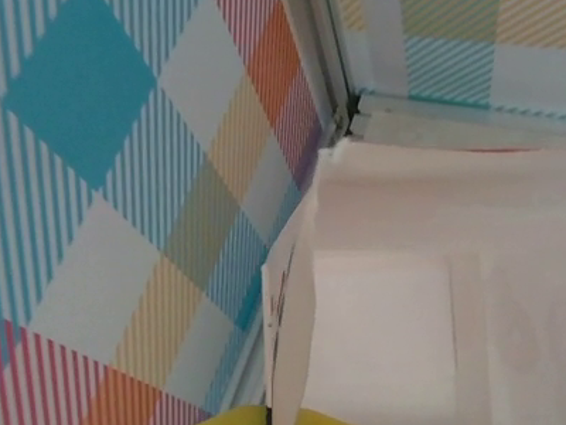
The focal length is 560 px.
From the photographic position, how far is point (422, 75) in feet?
1.947

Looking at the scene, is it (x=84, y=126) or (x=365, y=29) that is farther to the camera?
(x=365, y=29)

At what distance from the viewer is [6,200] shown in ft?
0.880

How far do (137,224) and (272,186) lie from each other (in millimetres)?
222

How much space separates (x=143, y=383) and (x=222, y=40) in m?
0.268

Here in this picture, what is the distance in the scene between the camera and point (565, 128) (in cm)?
56.3

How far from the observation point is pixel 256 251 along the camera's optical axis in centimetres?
56.7

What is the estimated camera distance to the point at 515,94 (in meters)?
0.569

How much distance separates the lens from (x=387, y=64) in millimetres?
599

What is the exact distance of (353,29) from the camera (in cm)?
57.0

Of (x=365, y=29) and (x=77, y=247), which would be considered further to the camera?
(x=365, y=29)

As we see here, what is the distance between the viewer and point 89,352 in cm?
34.9

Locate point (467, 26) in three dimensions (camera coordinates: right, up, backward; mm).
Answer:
(169, 170, -515)

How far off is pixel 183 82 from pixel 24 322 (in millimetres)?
191

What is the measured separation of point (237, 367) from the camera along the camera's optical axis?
564 mm

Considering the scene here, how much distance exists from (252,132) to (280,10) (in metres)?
0.115

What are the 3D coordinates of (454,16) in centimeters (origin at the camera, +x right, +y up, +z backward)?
(15.6, 17.8, -51.1)

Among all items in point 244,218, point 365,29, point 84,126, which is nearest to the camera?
point 84,126

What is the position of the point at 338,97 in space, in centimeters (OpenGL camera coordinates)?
(6.4, 13.2, -64.2)

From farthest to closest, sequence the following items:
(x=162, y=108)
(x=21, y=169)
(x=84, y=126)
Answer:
(x=162, y=108) → (x=84, y=126) → (x=21, y=169)

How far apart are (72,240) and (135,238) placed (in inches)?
2.36

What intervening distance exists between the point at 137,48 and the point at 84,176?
0.086m

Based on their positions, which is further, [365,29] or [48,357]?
[365,29]
